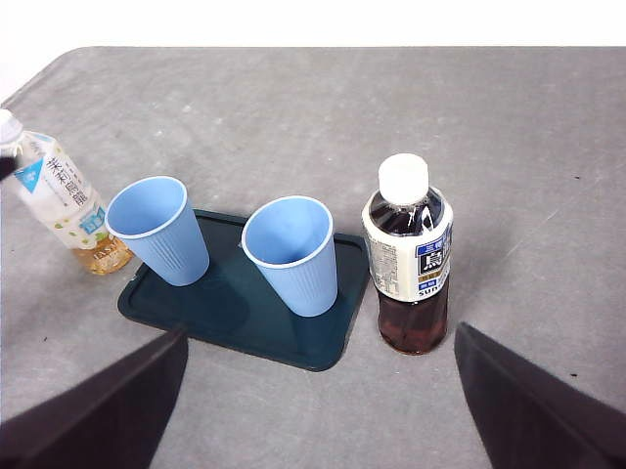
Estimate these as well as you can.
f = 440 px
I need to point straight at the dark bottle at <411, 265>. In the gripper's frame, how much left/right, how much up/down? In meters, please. 0.06 meters to the right, then 0.06 meters down.
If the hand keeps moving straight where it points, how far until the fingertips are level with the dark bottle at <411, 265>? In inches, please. Around 7 inches.
